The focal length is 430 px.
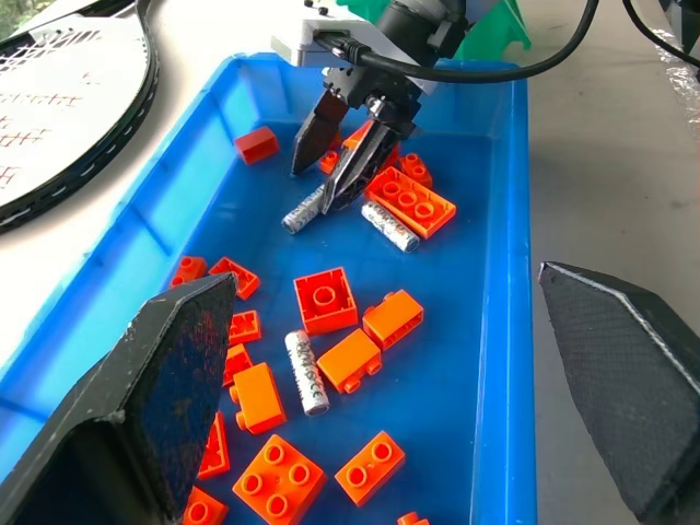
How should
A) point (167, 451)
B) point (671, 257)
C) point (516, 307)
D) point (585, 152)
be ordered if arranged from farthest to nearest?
point (585, 152)
point (671, 257)
point (516, 307)
point (167, 451)

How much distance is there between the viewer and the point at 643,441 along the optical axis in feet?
0.214

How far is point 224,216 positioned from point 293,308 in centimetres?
9.7

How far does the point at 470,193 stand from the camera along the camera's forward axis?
295 millimetres

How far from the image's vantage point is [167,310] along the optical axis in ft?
0.235

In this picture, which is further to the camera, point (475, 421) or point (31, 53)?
point (31, 53)

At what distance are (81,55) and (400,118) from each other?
0.416 meters

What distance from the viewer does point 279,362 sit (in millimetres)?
239

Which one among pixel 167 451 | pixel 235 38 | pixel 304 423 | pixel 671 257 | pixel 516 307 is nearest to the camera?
pixel 167 451

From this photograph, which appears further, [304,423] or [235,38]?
[235,38]

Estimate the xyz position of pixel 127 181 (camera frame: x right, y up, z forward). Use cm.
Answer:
(-18.1, 6.8, 34.8)

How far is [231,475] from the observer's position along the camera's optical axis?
0.678 feet

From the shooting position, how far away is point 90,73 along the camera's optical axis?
44.6cm

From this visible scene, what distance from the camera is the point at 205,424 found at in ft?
0.257

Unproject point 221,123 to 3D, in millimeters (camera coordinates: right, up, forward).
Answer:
(-97, 107, 323)

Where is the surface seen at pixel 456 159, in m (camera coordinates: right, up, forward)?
(0.077, 0.077, 0.315)

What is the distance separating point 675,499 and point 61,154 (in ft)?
1.456

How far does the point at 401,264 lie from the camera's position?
268 millimetres

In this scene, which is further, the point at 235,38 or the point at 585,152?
the point at 235,38

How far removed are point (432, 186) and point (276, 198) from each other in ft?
0.368

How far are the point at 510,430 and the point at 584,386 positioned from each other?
8.6cm

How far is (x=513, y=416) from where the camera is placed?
161 millimetres

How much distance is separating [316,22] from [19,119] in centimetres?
36.0
